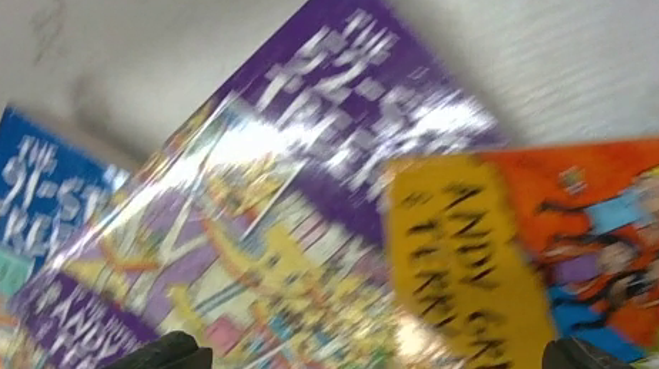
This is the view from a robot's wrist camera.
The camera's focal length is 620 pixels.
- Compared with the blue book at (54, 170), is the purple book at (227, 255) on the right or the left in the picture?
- right
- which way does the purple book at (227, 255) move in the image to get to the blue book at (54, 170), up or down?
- up
